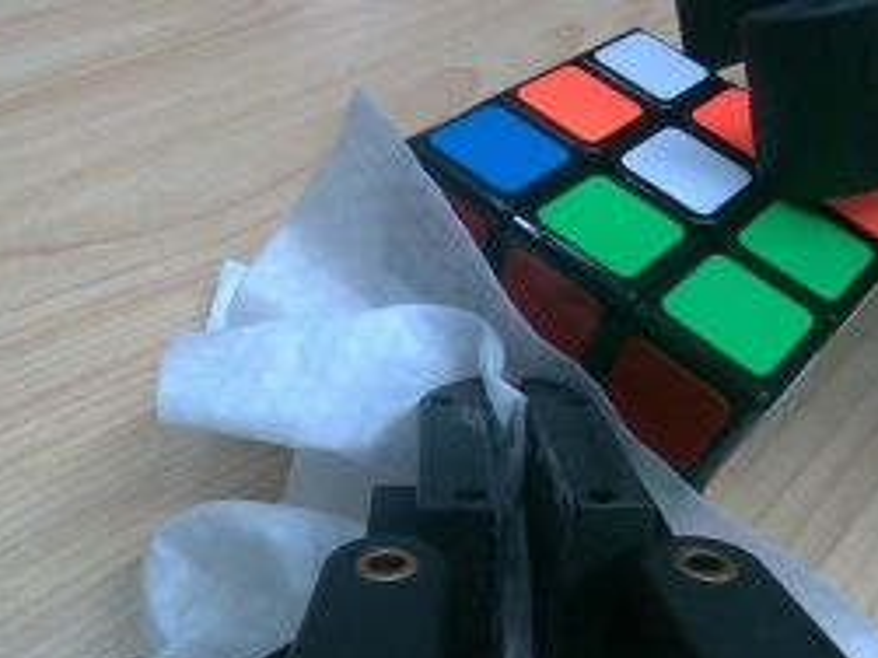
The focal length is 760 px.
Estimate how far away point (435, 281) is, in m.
0.093
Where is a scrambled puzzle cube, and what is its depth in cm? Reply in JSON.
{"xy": [690, 281], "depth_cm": 9.3}
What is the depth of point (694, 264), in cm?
9.4
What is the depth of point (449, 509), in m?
0.071
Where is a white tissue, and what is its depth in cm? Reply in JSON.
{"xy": [432, 323], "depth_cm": 9.3}
